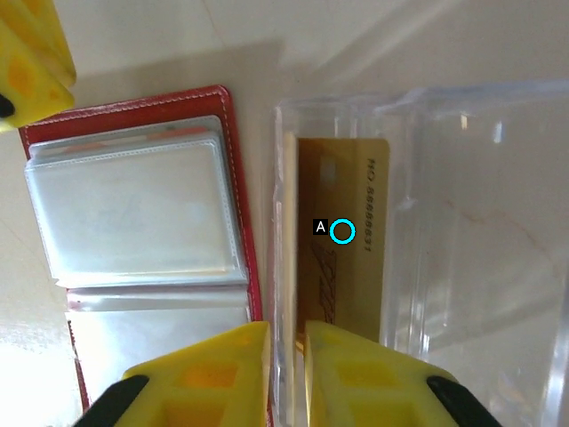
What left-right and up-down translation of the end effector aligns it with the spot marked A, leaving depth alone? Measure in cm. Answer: 1.6 cm right; 2.2 cm up
